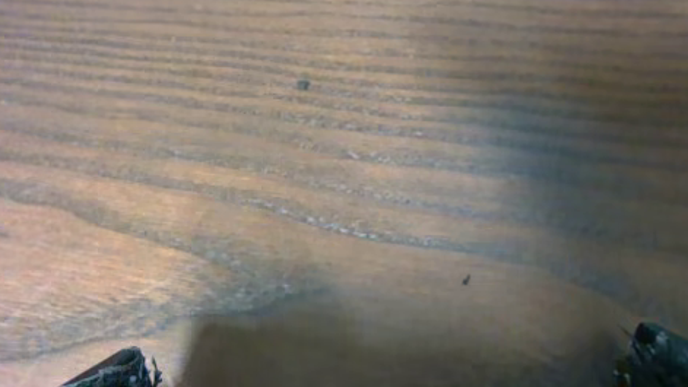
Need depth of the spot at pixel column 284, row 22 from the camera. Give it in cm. About 13.3 cm.
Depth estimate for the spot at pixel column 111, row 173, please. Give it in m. About 0.126 m.
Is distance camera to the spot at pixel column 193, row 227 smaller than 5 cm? Nope.
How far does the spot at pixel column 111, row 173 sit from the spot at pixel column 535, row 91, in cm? About 10.9 cm.
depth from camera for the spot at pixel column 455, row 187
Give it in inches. About 4.3 in.
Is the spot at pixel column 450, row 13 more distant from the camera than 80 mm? Yep.
